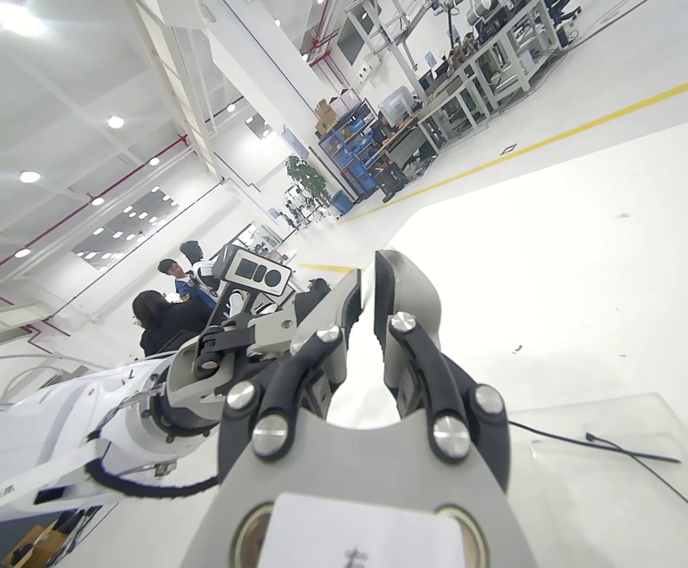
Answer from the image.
**Question:** the depth at the spot at (632, 399), in mm? Leave out the unit.
**Answer:** 173

**Question:** the depth at the spot at (109, 341), in mm? Leave out the unit.
**Answer:** 5538

**Question:** the depth at the spot at (481, 272), in mm? Leave out the unit.
**Answer:** 374

**Question:** the depth at the spot at (538, 277), in mm? Leave out the unit.
**Answer:** 299

**Question:** the depth at the spot at (110, 162), in mm? Leave out the unit.
**Answer:** 5319

